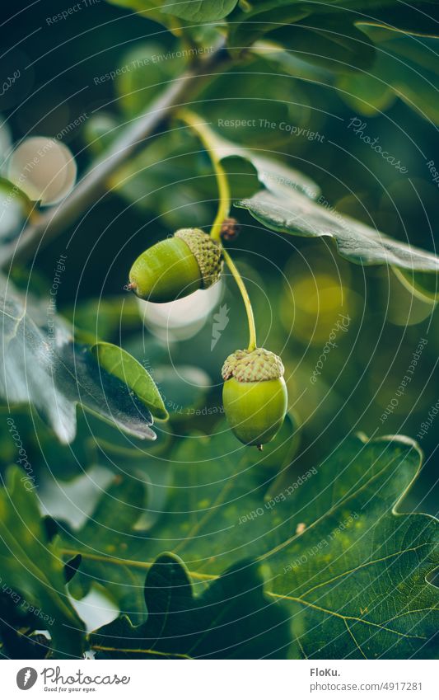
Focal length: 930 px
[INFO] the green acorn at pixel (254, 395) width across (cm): 1.6
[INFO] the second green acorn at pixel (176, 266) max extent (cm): 2.4
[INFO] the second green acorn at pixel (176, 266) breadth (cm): 1.4
